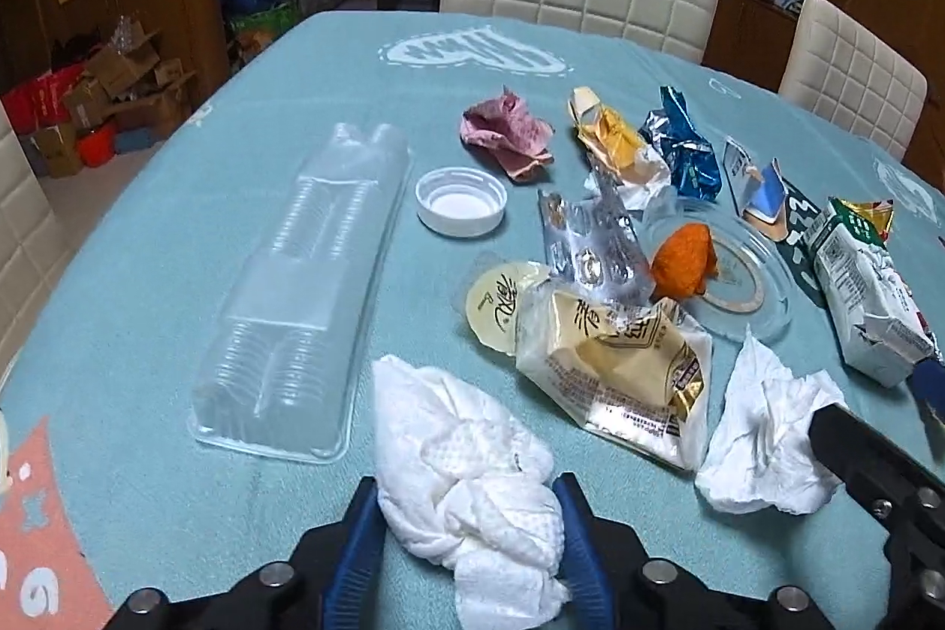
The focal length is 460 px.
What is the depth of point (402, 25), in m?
0.373
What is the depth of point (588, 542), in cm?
8.9
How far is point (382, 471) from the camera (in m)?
0.110
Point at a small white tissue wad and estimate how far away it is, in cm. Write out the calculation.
Pixel: (461, 470)
Edge pixels: (390, 527), (547, 448)
Size in the image = √((547 − 390)² + (527 − 448)²) = 176 px
Actual size ≈ 4.5 cm
Distance = focal length × actual size / size in the image = 460 × 4.5 / 176 = 11.8 cm
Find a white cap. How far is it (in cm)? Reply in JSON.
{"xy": [461, 202], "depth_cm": 19.4}
